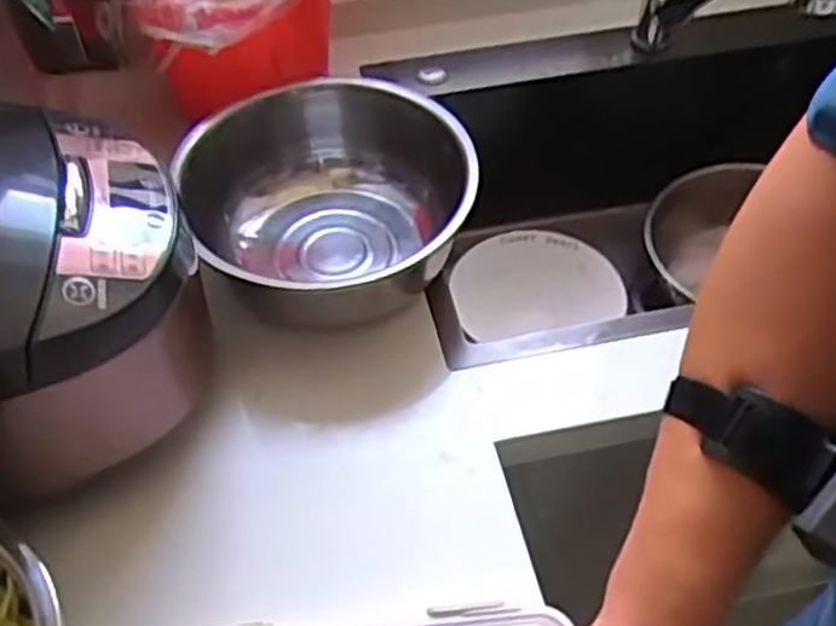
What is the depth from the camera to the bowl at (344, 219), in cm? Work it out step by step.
Opposite edges: (171, 176), (479, 176)
Actual size across the view ≈ 28.4 cm
Size in the image = 479 − 171 = 308 px
Focal length ≈ 850 px
Depth = focal length × actual size / size in the image = 850 × 28.4 / 308 = 78.4 cm
